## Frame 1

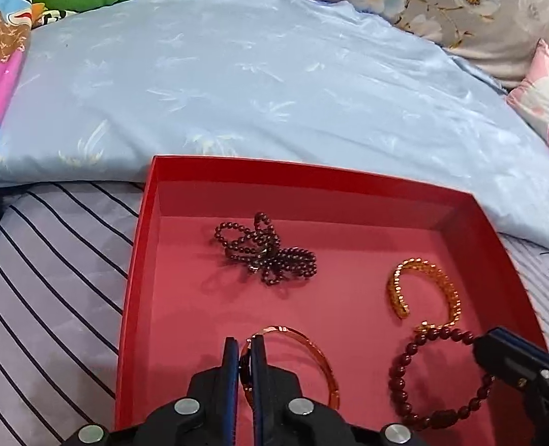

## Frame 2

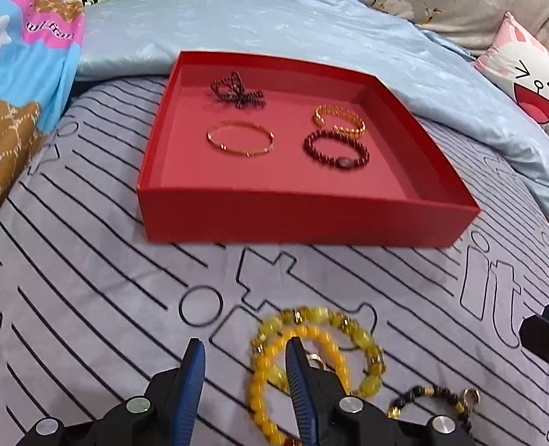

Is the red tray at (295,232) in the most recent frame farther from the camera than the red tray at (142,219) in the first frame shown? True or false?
True.
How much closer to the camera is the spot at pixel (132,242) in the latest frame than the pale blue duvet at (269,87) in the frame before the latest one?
8.8 cm.
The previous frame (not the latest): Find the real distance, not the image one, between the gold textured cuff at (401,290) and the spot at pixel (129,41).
About 40.0 cm.
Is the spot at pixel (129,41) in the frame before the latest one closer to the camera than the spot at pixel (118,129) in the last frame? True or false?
False.
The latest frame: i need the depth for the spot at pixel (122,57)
About 31.4 cm.
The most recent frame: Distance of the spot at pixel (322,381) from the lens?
About 8.5 cm.
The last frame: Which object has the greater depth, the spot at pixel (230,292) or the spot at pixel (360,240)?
The spot at pixel (360,240).
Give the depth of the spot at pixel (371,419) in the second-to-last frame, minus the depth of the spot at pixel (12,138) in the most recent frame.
-7.7 cm.
